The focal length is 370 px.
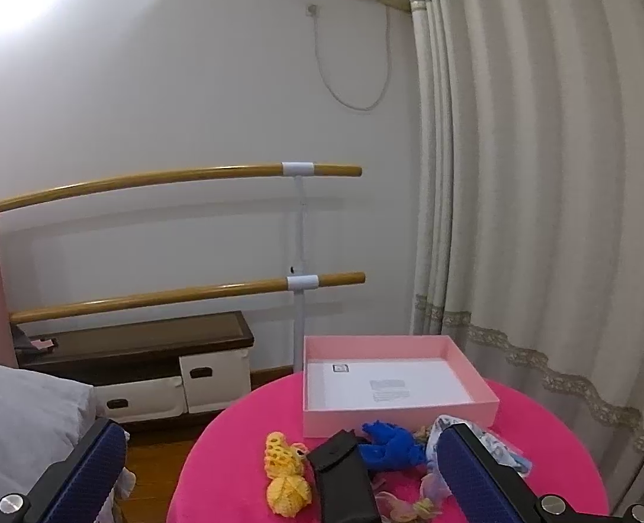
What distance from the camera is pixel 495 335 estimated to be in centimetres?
173.9

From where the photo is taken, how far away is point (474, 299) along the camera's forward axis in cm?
182.4

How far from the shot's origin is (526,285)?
1.48 meters

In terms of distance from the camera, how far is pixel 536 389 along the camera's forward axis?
4.704ft

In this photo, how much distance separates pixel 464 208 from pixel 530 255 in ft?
1.61

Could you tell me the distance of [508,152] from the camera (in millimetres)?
1535

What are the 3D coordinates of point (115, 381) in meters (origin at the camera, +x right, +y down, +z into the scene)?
(-0.907, 0.510, 1.373)

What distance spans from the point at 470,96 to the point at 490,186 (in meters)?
0.50

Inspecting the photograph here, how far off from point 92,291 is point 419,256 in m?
1.85

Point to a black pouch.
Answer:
(341, 487)

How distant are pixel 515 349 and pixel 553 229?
1.931 ft

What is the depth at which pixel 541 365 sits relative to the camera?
4.640 feet

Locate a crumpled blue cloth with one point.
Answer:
[389, 440]

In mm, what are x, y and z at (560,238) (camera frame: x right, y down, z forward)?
(1024, -140, 1345)

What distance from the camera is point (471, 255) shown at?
74.63 inches

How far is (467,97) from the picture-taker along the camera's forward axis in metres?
1.67
